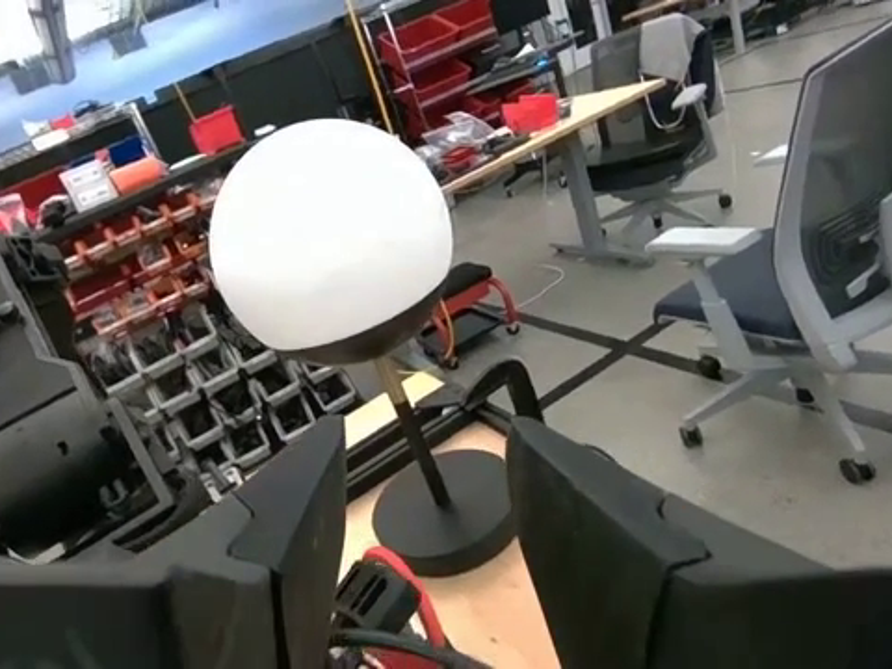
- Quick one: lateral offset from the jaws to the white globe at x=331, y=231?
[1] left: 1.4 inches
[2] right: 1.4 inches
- [1] left: 1.4 inches
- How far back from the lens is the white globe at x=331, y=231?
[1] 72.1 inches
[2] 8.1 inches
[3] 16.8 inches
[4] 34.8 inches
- [3] 16.8 inches
